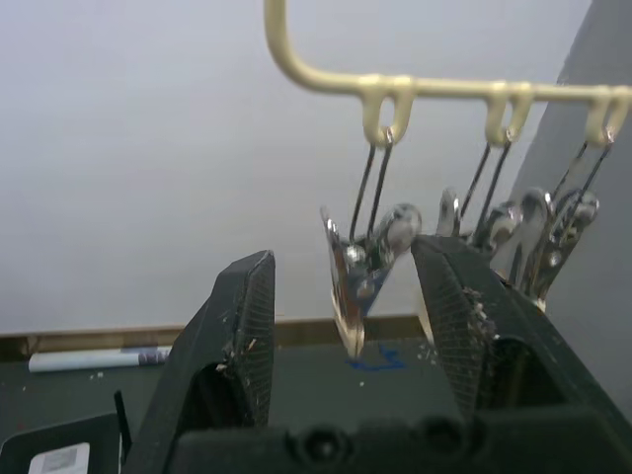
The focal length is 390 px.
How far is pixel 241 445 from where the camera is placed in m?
0.05

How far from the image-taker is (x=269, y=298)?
0.324 ft

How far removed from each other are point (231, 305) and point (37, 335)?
1130 millimetres

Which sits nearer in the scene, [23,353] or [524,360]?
[524,360]

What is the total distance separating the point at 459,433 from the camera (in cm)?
5.3

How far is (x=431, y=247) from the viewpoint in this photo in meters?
0.09

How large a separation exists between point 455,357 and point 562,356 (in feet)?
0.07

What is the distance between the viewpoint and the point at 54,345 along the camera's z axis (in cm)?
97.4

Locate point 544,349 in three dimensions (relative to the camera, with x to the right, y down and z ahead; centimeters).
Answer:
(3.7, 1.9, 6.3)

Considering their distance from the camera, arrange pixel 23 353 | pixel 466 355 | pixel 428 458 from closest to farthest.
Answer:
pixel 428 458 < pixel 466 355 < pixel 23 353

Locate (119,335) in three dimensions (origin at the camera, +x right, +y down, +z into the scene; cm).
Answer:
(-50.9, 26.1, 99.5)

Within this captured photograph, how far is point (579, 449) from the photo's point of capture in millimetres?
47

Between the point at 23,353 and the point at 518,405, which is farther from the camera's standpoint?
the point at 23,353

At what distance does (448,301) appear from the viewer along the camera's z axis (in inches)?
3.11

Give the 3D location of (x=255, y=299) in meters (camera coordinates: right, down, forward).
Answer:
(-0.013, 0.014, 0.082)

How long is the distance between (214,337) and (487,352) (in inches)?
1.83

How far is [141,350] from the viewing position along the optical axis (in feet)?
3.34

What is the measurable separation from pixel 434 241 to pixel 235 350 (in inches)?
2.21

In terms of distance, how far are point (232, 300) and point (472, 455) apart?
0.157 ft

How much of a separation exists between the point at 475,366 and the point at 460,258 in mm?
23

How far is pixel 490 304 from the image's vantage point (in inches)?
2.75

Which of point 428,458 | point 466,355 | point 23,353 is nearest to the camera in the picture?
point 428,458
